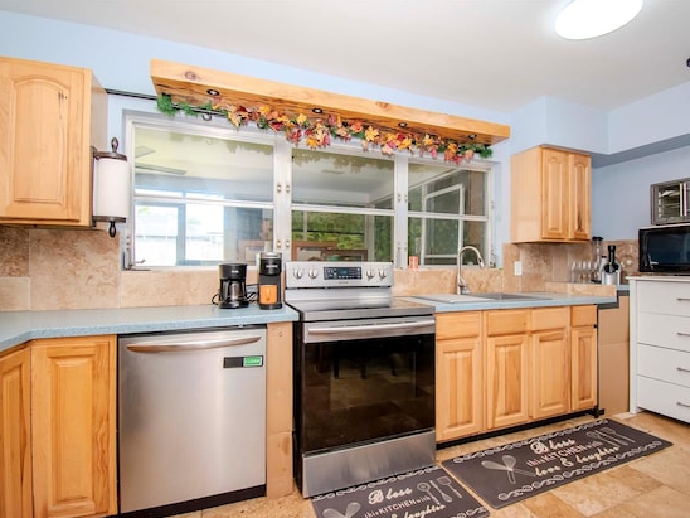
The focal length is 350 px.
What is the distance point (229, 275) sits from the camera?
6.57 ft

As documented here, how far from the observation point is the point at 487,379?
2.27 meters

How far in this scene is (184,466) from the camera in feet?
5.52

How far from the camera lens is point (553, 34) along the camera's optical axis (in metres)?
2.03

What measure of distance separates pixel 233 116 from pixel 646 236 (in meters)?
3.12

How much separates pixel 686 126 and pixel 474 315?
2242mm

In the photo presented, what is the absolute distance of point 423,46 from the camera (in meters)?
2.20

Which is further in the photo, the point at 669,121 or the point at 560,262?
the point at 560,262

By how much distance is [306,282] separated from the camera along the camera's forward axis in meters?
2.27

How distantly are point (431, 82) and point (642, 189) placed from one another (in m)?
2.26

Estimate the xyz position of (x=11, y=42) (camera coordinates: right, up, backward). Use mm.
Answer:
(-1807, 1181, -2069)

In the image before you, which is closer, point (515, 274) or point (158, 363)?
point (158, 363)

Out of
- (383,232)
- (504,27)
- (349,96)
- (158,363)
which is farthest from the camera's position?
(383,232)

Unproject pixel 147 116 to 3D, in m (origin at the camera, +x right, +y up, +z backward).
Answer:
(-1.23, 0.89, -2.32)

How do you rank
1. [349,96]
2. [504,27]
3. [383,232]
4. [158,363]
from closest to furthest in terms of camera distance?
1. [158,363]
2. [504,27]
3. [349,96]
4. [383,232]

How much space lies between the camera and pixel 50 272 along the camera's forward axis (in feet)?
6.86

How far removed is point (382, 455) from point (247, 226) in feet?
5.59

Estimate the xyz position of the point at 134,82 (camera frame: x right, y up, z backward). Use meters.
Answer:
(-1.26, 1.06, -2.23)

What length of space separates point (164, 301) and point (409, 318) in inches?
58.8

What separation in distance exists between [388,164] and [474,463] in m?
2.21

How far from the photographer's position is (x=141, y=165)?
2357 millimetres

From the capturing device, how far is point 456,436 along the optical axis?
85.9 inches

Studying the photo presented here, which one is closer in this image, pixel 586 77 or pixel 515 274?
pixel 586 77
